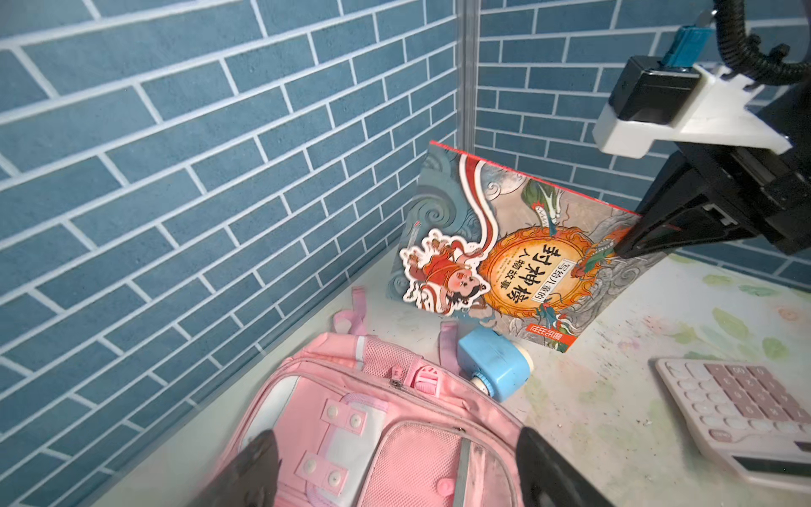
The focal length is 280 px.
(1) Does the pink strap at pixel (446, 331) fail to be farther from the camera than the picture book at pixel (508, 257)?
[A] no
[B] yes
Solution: A
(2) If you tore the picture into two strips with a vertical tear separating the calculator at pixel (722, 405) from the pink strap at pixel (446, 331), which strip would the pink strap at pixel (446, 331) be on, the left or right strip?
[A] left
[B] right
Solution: A
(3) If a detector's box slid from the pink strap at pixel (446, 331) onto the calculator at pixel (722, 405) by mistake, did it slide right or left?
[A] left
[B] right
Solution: B
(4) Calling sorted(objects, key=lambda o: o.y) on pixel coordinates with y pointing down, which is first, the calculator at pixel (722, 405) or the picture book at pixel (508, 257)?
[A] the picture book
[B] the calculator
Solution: A
